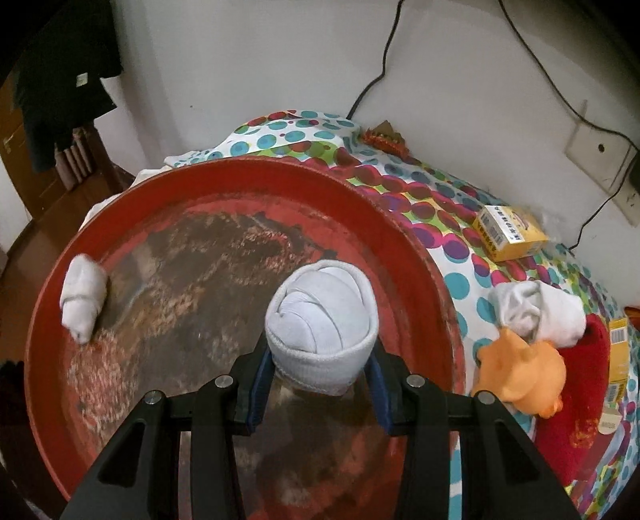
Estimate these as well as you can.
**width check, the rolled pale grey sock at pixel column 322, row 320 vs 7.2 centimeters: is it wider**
nope

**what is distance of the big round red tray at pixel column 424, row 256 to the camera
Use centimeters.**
The depth is 14.5 centimeters.

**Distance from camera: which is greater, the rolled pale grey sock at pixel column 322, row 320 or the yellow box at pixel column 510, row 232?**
The yellow box, by depth.

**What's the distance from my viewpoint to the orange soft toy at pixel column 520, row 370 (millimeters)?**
Around 96 millimeters.

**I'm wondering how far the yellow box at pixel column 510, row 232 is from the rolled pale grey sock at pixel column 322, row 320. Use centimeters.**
Roughly 20.9 centimeters.

